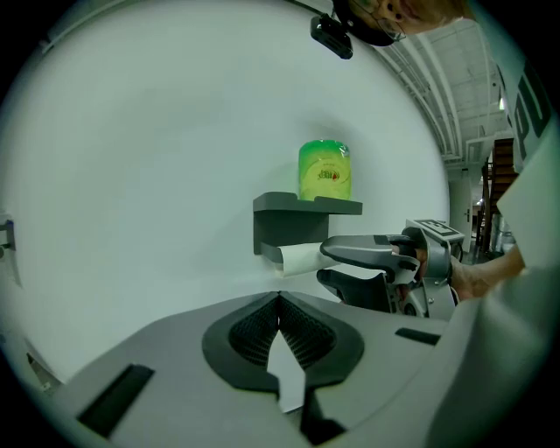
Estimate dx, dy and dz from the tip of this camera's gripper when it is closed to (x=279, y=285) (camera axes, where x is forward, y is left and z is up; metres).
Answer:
(0.136, 0.008, -0.069)

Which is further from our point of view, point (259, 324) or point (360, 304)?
point (360, 304)

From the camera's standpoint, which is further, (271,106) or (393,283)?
(271,106)

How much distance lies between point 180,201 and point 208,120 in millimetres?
152

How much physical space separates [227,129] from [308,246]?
0.238 meters

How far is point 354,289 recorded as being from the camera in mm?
144

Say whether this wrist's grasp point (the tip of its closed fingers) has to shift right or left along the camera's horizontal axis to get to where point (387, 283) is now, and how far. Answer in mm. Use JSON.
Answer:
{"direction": "right", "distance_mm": 124}

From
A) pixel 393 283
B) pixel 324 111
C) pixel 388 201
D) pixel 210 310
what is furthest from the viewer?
pixel 388 201

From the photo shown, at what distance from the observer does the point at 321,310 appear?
0.068 meters

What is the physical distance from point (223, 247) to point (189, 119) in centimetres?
23.5

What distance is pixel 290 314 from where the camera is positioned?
0.080 m

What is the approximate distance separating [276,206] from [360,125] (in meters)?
0.422

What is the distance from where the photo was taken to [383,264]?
0.379ft

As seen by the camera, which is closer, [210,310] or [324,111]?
[210,310]

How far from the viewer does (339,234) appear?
0.982ft

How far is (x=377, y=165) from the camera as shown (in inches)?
13.71

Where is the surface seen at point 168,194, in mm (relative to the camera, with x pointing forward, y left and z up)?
(170, 175, 46)

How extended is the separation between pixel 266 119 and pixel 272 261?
0.851 feet

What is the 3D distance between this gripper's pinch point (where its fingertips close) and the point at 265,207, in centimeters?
8.7

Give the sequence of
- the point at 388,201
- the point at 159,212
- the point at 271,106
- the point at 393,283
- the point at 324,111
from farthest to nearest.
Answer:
1. the point at 388,201
2. the point at 324,111
3. the point at 271,106
4. the point at 159,212
5. the point at 393,283

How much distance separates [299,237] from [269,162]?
0.508ft

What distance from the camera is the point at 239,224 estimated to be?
0.216 meters

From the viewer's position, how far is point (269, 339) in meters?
0.083

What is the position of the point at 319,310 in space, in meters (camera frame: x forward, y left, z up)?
(0.068, -0.024, -0.051)

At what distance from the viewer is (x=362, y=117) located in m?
0.323

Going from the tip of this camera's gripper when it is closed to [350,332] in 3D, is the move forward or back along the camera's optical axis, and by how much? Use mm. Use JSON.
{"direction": "back", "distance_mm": 64}

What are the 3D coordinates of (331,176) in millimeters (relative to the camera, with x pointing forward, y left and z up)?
(181, -76, 70)
